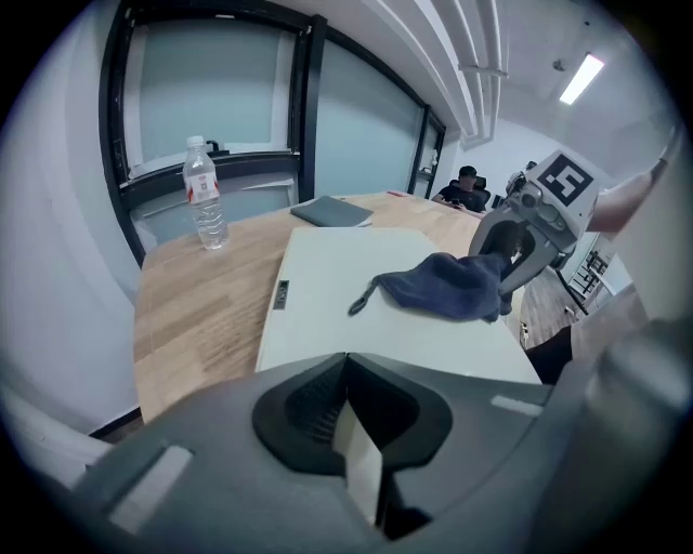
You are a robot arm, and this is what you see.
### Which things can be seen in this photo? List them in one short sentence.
There is a wooden table with a white board, a cloth, a plastic bottle and a grey folder-like item, plus grippers and a seated person in the background.

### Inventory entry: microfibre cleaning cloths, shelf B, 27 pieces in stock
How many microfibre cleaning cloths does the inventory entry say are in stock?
27 pieces

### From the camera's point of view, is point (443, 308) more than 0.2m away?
no

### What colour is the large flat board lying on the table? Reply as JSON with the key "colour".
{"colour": "white"}

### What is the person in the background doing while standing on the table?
They're seated, not standing on the table.

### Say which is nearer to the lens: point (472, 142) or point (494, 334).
point (494, 334)

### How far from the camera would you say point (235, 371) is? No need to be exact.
about 0.13m

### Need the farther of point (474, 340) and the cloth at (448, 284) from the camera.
the cloth at (448, 284)

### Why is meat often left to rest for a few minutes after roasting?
Resting helps the meat keep its juices when it is cut.

